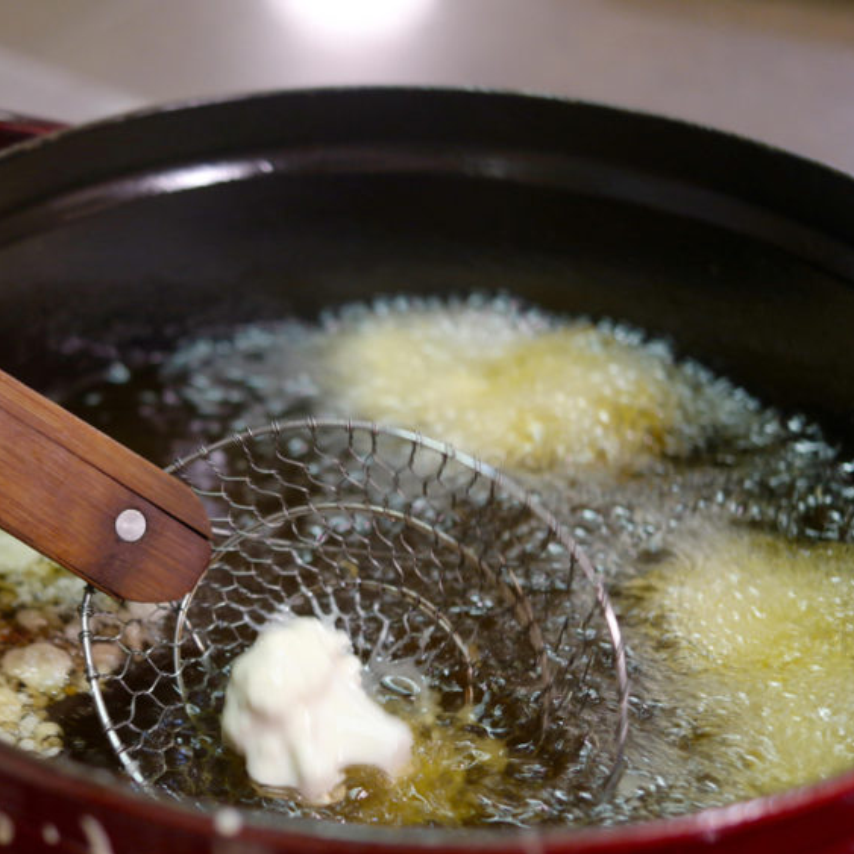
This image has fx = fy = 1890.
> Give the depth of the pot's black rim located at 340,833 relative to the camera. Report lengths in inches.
13.5 in
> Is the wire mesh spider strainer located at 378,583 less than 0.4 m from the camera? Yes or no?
No
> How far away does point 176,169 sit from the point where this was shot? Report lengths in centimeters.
56.9 cm
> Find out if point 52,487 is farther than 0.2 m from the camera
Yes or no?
Yes
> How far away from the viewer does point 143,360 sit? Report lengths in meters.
0.606 m
